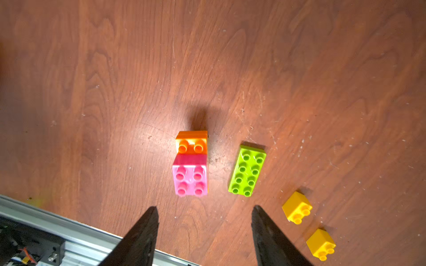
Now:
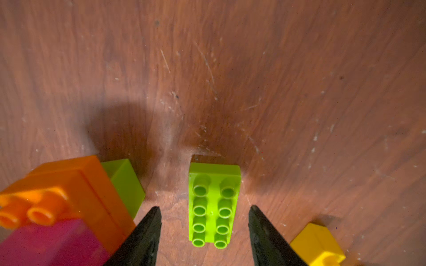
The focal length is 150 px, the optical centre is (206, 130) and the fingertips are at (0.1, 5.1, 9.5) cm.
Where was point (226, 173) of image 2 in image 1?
[259, 151]
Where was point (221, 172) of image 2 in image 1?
[256, 150]
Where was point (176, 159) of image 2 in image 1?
[233, 141]
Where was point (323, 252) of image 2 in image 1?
[301, 202]
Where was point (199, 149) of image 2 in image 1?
[246, 138]
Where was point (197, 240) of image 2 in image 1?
[235, 189]
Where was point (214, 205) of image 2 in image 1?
[249, 168]
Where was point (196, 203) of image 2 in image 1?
[241, 165]
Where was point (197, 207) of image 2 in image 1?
[241, 167]
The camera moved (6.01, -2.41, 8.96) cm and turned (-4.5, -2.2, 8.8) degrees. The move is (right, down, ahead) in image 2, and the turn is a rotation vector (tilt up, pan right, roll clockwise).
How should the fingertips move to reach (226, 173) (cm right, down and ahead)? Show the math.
In image 1: (259, 151)
Lens distortion: small
Without the rotation = (259, 151) rotated by (4.5, 2.2, -8.8) degrees = (267, 131)
Parallax in y = 131 - 173 = -42 px
Pixels from centre = 131 - 130 = 1 px
Depth = (focal length * move down - pixels from centre * move ahead) / parallax = (150 * (-2.41) - 1 * 8.96) / (-42) = (-361.5 - 8.96) / (-42) = -370.46 / (-42) = 8.8 cm
Right of the camera = (x - centre x) * depth / focal length = (226 - 206) * 8.8 / 150 = 1.2 cm
Down from the camera = (y - centre y) * depth / focal length = (173 - 130) * 8.8 / 150 = 2.5 cm
From the fingertips = (right, down, depth) - fingertips = (1.2, 2.5, 8.8) - (0.1, 5.1, 9.5) = (1.1, -2.6, -0.7) cm
Between the fingers? no
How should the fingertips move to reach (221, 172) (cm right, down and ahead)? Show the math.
In image 1: (256, 150)
Lens distortion: small
Without the rotation = (256, 150) rotated by (4.5, 2.2, -8.8) degrees = (264, 130)
Parallax in x = 264 - 221 = 43 px
Pixels from centre = 264 - 206 = 58 px
Depth = (focal length * move right - pixels from centre * move ahead) / parallax = (150 * 6.01 - 58 * 8.96) / 43 = (901.5 - 519.68) / 43 = 381.82 / 43 = 8.9 cm
Right of the camera: about 0.9 cm
Down from the camera: about 2.3 cm
From the fingertips = (right, down, depth) - fingertips = (0.9, 2.3, 8.9) - (0.1, 5.1, 9.5) = (0.8, -2.8, -0.6) cm
Between the fingers? no
